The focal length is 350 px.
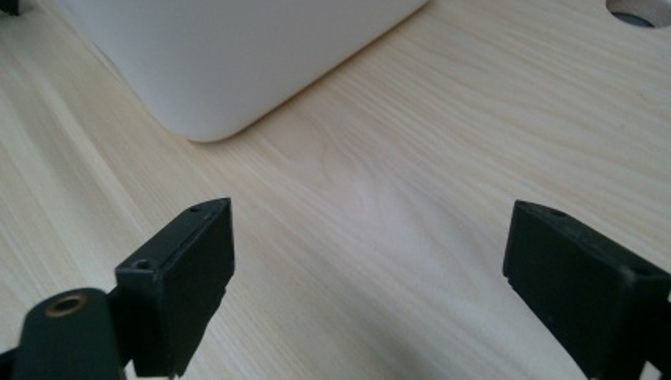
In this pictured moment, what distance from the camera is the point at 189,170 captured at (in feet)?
0.684

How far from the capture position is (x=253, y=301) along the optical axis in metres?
0.168

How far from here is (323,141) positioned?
215mm

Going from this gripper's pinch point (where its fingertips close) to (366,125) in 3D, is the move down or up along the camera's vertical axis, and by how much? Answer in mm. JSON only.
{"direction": "up", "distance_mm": 47}

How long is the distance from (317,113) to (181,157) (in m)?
0.090

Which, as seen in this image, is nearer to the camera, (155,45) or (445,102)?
(155,45)

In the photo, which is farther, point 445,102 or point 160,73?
point 445,102

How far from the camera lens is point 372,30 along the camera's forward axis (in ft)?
0.806

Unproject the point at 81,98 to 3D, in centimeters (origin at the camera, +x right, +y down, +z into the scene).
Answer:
(-18.1, -6.5, 24.4)

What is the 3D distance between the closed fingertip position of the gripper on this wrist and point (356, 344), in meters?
0.078

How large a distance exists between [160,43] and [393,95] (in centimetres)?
14.1

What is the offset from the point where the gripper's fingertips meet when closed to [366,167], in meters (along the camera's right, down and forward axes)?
(0.010, -0.020, 0.092)

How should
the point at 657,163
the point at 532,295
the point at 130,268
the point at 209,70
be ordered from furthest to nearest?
the point at 657,163 → the point at 209,70 → the point at 532,295 → the point at 130,268

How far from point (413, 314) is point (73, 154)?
0.228 metres

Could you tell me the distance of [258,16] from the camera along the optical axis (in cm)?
17.5

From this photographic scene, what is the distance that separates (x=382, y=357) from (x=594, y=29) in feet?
0.945

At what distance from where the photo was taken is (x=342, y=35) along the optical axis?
0.227m

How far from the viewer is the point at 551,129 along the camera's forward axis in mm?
214

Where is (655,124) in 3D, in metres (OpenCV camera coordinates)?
(0.201, -0.041, 0.214)

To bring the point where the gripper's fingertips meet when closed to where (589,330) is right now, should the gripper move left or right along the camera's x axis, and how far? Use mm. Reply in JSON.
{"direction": "right", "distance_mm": 42}

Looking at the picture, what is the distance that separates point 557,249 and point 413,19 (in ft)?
0.810

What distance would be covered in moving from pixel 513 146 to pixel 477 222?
0.060m

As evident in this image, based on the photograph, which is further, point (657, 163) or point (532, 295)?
point (657, 163)

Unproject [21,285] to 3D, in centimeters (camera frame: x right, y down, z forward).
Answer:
(-16.2, 5.0, 17.6)

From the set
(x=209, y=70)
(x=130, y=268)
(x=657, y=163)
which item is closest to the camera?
(x=130, y=268)

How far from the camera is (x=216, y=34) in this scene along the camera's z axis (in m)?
0.166

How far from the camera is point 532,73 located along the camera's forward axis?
240mm
